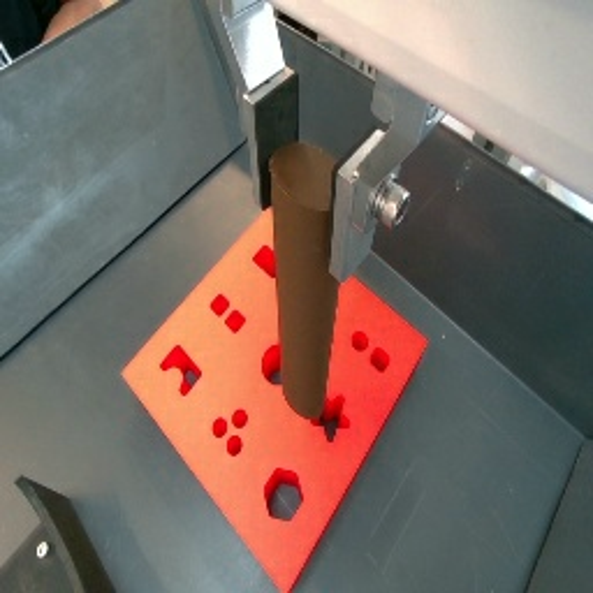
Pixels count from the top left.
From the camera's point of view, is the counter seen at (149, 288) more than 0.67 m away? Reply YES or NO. NO
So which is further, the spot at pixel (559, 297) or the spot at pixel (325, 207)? the spot at pixel (559, 297)
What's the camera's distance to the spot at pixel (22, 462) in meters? ~0.386 m
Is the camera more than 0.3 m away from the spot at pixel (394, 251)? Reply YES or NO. YES
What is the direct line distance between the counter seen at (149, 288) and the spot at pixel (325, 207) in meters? ~0.396 m
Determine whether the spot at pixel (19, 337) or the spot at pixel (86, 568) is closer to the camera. the spot at pixel (86, 568)
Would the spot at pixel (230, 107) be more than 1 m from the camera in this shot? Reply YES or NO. NO
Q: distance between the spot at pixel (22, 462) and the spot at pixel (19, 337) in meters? ~0.123 m
